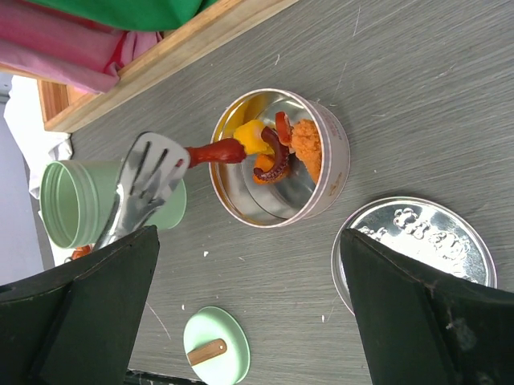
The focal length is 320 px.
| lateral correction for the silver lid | Right 6.1 inches |
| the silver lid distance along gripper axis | 3.1 inches |
